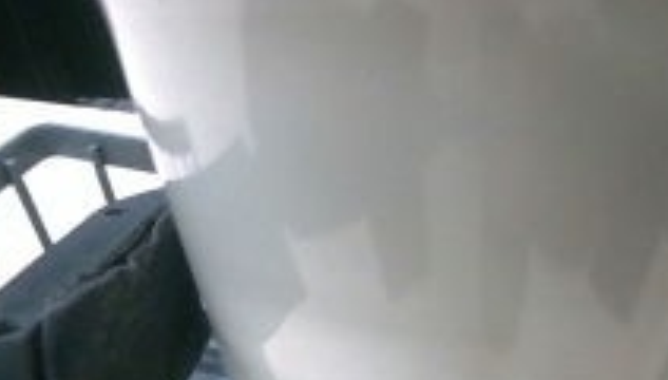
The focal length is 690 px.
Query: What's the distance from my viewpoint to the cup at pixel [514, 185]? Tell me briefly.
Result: Its depth is about 2.0 inches.
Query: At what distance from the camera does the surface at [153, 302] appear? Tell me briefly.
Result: Estimated at 3.3 inches.
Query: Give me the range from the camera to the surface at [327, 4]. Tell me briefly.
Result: The camera is 1.9 inches from the surface at [327, 4].
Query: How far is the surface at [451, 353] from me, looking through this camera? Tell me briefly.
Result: The depth is 2.4 inches.
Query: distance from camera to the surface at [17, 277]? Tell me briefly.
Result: Estimated at 3.0 inches.
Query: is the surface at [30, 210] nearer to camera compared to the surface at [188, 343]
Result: no
